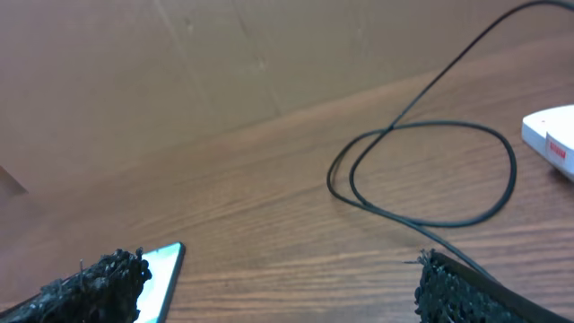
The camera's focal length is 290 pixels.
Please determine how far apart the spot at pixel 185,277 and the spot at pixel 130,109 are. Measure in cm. Just about 46.9 cm.
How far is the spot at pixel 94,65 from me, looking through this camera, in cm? 60.6 cm from the camera.
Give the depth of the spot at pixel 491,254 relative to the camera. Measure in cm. Roughly 23.0 cm.
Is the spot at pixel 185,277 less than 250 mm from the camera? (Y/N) N
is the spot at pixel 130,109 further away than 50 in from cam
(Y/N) N
